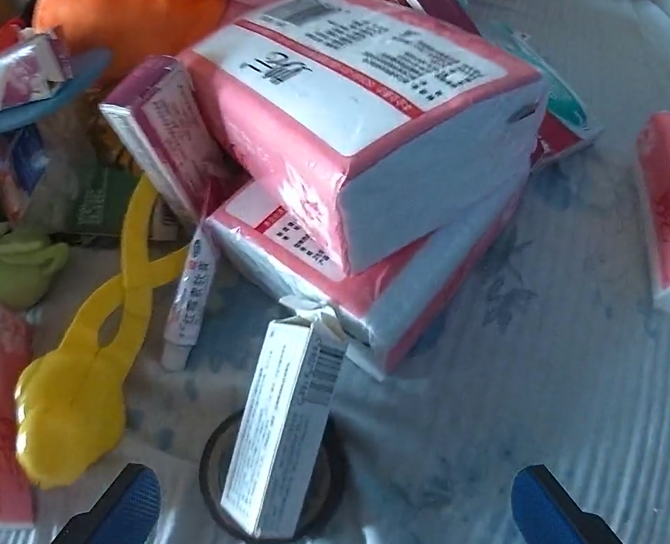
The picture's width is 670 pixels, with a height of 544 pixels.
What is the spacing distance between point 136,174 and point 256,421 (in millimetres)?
135

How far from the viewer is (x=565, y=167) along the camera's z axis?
0.722 feet

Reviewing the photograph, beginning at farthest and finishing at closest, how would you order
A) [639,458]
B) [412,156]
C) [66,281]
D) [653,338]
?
[66,281], [653,338], [639,458], [412,156]

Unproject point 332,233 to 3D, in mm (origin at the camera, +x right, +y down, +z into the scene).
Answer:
(-1, -10, 114)

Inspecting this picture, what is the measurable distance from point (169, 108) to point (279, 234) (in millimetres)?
61

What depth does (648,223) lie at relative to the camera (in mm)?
185

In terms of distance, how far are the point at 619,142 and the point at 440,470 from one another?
239 millimetres

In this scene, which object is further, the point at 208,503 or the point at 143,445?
the point at 143,445

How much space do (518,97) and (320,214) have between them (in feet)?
0.228

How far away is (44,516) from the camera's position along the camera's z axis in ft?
0.483

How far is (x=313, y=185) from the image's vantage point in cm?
10.6

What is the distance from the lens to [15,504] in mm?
134

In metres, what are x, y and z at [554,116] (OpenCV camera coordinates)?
(0.122, -0.093, 0.210)

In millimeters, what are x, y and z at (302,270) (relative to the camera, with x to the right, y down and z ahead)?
(-11, -1, 140)

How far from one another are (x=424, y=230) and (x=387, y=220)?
0.023 meters

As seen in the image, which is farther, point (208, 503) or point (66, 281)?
point (66, 281)

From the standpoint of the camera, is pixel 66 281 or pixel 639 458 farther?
pixel 66 281

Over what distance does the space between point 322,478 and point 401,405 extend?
0.145 feet

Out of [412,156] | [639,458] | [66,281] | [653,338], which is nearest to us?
[412,156]

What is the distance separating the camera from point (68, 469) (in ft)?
0.419

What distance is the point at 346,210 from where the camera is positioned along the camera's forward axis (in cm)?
10.4

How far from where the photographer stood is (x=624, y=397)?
0.152 m

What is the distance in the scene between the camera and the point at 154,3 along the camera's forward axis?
0.157 meters
